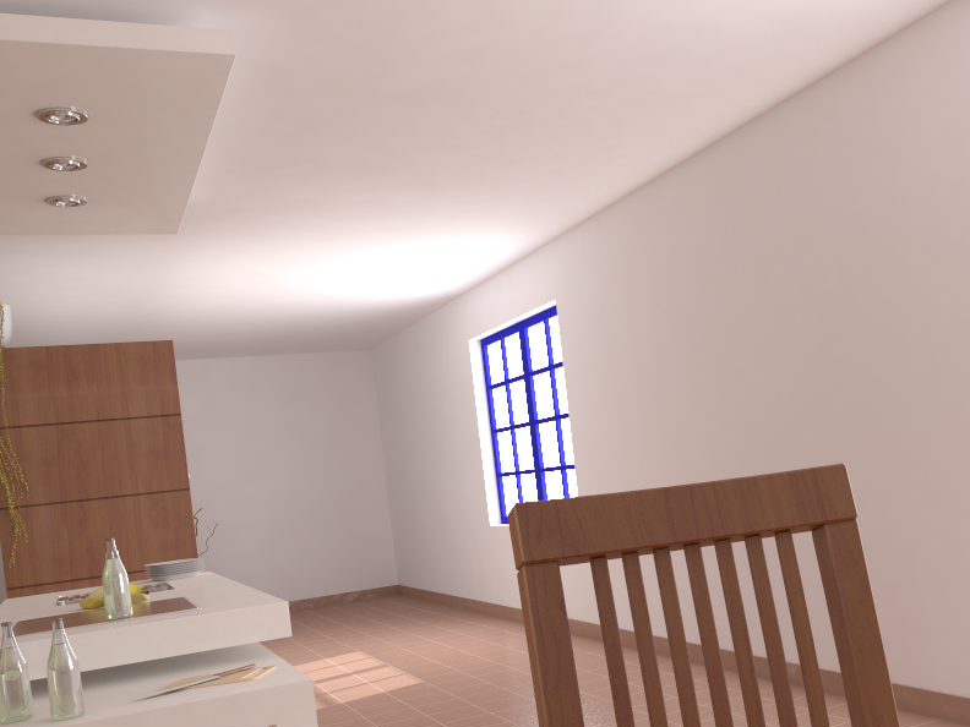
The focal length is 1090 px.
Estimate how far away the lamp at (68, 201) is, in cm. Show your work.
Endpoints: (44, 200), (86, 200)
True size ≈ 16.5 cm
Apparent size = 86 - 44 = 42 px
Depth = focal length · true size / apparent size = 1090 · 16.5 / 42 = 428.2 cm
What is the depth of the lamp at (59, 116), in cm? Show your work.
Endpoints: (36, 116), (87, 115)
True size ≈ 15.9 cm
Apparent size = √((87 - 36)² + (116 - 115)²) = 51 px
Depth = focal length · true size / apparent size = 1090 · 15.9 / 51 = 339.8 cm
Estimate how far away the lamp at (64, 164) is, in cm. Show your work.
Endpoints: (41, 163), (87, 163)
True size ≈ 16.3 cm
Apparent size = 87 - 41 = 46 px
Depth = focal length · true size / apparent size = 1090 · 16.3 / 46 = 386.2 cm
